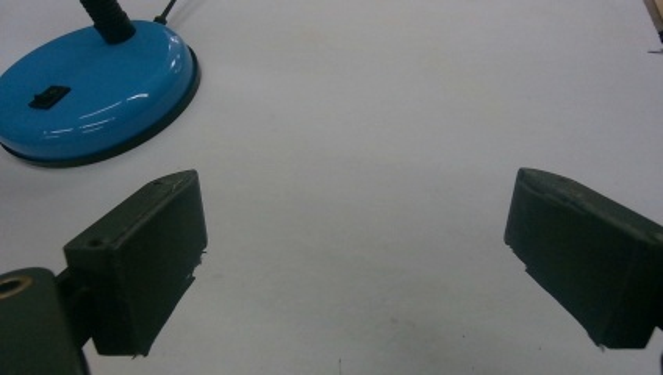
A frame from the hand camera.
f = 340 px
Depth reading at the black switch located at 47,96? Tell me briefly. Roughly 21.5 centimeters.
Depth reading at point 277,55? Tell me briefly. Roughly 26.8 centimeters.
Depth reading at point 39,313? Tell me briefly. Roughly 5.2 centimeters.
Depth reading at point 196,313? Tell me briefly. Roughly 15.0 centimeters.
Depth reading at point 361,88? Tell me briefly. Roughly 23.4 centimeters.
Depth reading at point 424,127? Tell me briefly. Roughly 20.6 centimeters.
